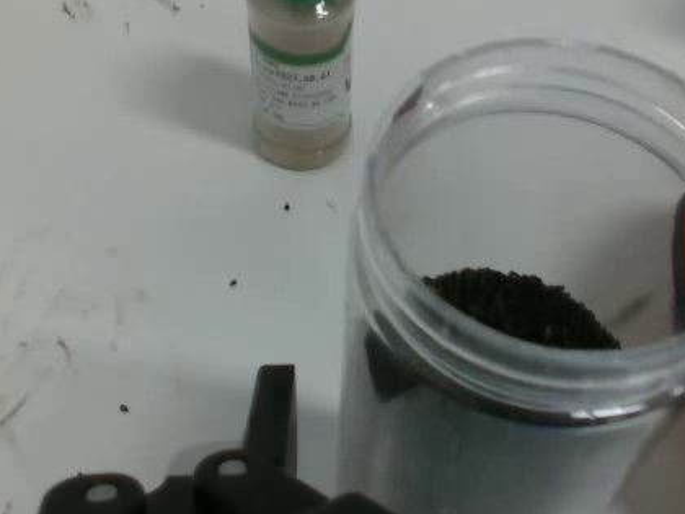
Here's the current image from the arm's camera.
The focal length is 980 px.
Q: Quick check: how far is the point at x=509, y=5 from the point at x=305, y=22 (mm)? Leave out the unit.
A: 141
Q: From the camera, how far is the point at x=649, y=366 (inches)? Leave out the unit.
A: 5.4
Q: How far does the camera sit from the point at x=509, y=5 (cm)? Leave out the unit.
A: 42.5
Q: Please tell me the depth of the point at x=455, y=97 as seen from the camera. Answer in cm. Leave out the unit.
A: 16.9
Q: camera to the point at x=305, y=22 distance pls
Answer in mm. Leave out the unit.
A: 316
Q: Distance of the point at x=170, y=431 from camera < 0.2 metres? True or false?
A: false
